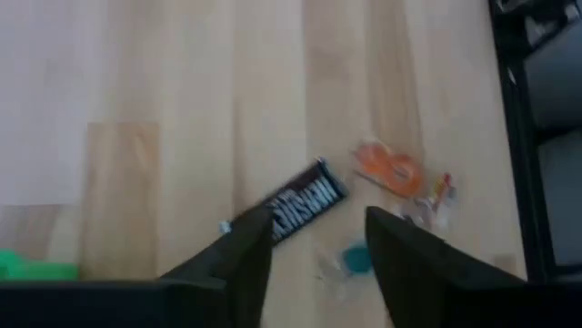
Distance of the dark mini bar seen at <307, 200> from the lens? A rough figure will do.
It's 173 millimetres away.
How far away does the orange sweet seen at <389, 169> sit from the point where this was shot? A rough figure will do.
Depth: 189 millimetres.
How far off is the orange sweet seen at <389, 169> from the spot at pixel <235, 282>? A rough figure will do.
Somewhere around 149 millimetres.
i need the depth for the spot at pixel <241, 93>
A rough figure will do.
I'd say 188 millimetres.
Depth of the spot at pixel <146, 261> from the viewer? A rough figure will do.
167 millimetres or so.
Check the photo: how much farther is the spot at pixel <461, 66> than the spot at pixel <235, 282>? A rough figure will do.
Something like 146 millimetres.
